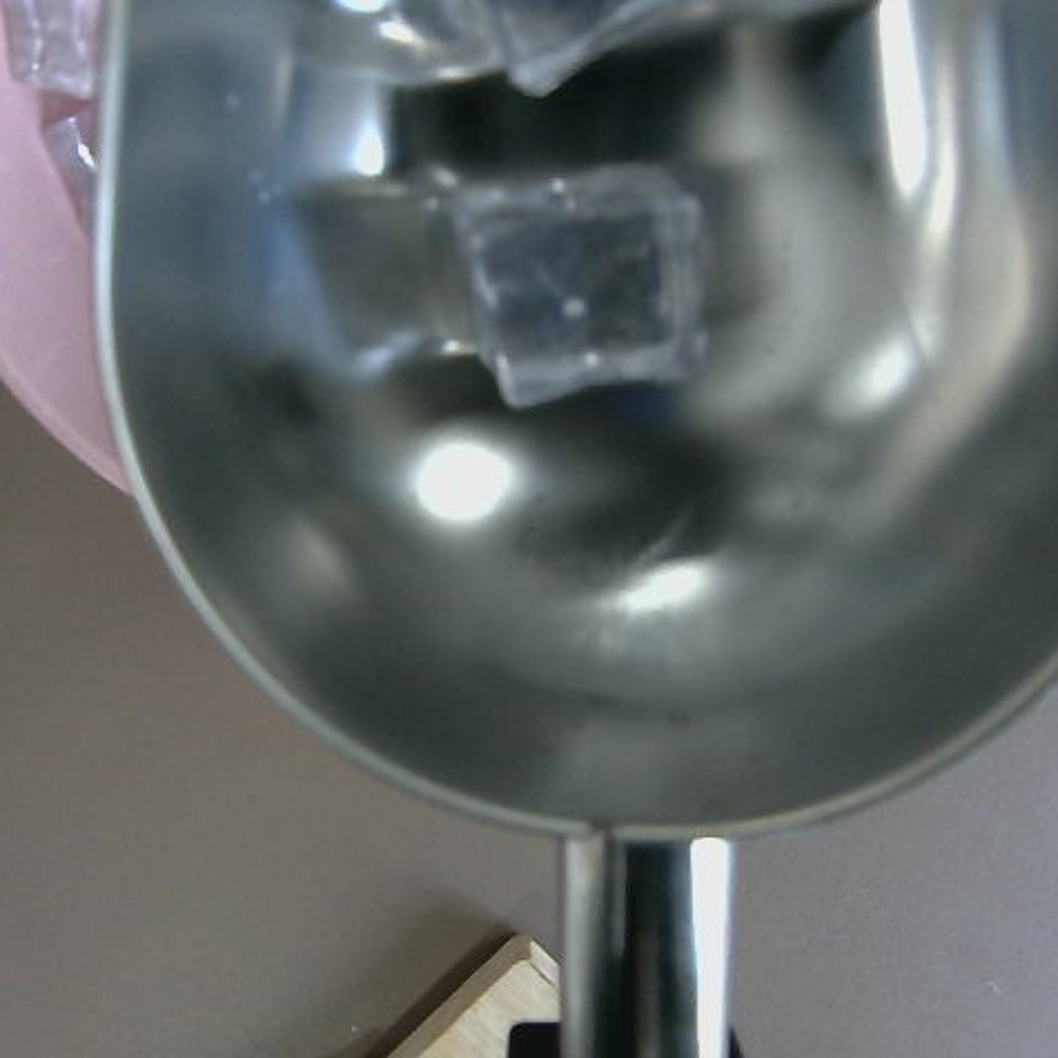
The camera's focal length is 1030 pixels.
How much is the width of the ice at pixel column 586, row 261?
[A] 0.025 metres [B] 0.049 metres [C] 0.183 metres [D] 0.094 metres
A

